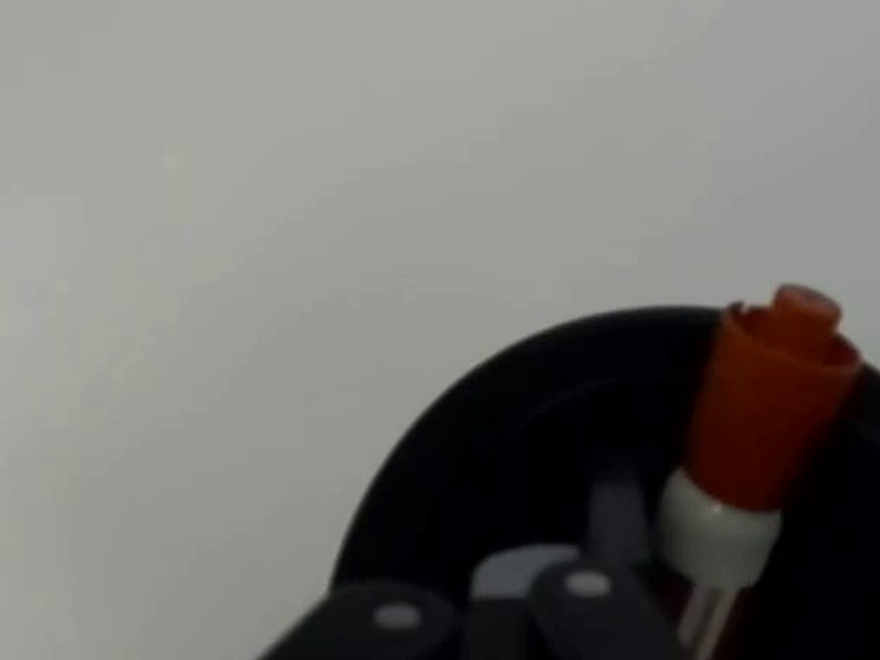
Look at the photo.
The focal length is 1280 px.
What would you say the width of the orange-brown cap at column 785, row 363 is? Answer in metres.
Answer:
Around 0.017 metres.
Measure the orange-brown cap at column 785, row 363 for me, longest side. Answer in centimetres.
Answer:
Around 3.0 centimetres.
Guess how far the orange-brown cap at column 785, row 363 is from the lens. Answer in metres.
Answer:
Around 0.157 metres.
